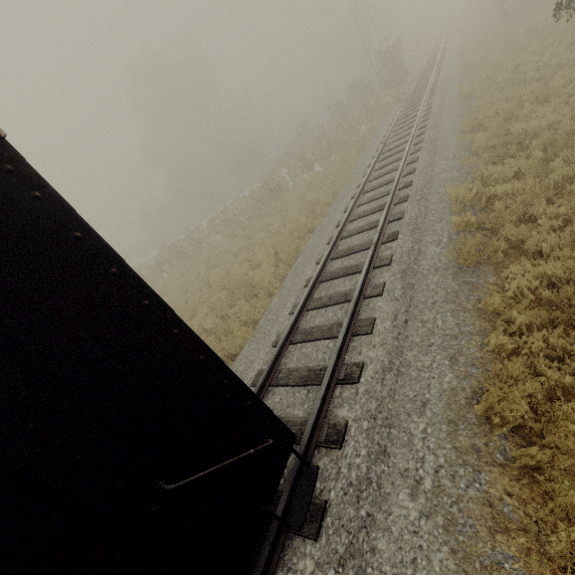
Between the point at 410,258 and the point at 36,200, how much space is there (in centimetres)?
652

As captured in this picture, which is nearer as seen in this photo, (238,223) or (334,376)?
(334,376)

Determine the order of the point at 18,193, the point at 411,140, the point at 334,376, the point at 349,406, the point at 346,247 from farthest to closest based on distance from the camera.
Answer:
the point at 411,140
the point at 346,247
the point at 334,376
the point at 349,406
the point at 18,193

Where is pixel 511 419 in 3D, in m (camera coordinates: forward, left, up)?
(3.49, -2.46, -1.45)

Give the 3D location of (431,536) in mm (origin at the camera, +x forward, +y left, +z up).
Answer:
(3286, -1459, -2504)

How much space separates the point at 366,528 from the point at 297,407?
2.09 metres

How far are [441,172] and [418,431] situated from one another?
27.5 feet

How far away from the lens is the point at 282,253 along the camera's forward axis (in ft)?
40.5

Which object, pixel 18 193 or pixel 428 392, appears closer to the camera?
pixel 18 193

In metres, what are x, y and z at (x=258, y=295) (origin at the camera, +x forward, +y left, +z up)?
(11.11, 0.97, -0.24)

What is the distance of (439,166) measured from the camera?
33.3 ft

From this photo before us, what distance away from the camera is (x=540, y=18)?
18.8 metres

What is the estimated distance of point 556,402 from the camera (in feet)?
12.4

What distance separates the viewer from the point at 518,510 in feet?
10.8

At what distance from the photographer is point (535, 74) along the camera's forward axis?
12190 mm

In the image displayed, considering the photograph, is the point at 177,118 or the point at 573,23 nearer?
the point at 573,23

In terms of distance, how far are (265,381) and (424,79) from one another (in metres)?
27.1

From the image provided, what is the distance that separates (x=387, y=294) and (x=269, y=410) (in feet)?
13.0

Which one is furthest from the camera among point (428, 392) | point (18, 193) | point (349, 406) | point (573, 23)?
point (573, 23)

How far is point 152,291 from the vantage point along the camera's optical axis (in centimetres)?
264

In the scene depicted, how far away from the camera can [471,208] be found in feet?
24.5

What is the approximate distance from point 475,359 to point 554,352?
94cm
